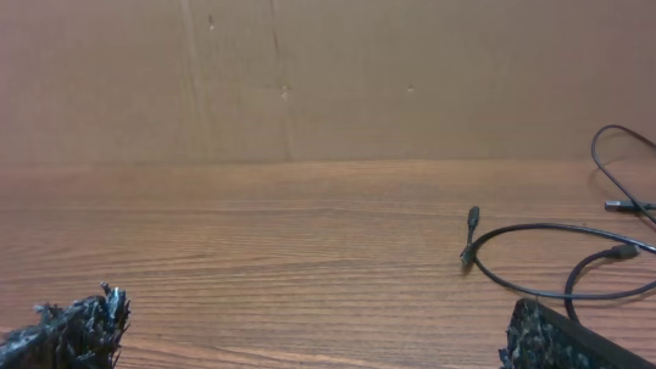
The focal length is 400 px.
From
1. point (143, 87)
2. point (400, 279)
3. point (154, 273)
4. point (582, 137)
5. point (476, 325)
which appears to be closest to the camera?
point (476, 325)

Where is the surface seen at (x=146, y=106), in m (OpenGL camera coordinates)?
(-0.309, 0.133, -0.661)

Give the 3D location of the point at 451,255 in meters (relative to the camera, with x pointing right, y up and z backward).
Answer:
(0.127, -0.072, -0.410)

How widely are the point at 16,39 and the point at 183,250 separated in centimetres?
52.2

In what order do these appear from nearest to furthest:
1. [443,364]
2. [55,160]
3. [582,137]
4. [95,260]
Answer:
[443,364], [95,260], [582,137], [55,160]

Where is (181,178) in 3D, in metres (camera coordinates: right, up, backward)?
(-0.239, 0.010, -0.636)

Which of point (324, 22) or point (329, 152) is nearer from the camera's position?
point (324, 22)

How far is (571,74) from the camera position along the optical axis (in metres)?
0.539

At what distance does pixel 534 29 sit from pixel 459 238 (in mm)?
307

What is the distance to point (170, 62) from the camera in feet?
2.039

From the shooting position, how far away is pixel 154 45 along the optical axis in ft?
2.012

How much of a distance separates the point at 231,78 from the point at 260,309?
1.284 ft

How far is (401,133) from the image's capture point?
612 millimetres

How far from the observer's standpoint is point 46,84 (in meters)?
0.674

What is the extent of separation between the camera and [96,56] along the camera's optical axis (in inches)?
25.03

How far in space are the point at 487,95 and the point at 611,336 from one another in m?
0.357

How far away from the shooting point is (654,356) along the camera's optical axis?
0.290 metres

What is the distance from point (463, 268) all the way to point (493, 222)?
0.095 m

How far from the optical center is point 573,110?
558mm

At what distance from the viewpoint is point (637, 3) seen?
0.490 metres

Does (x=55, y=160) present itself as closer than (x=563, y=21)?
No

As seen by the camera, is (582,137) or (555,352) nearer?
(555,352)

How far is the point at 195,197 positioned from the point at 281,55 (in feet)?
0.811
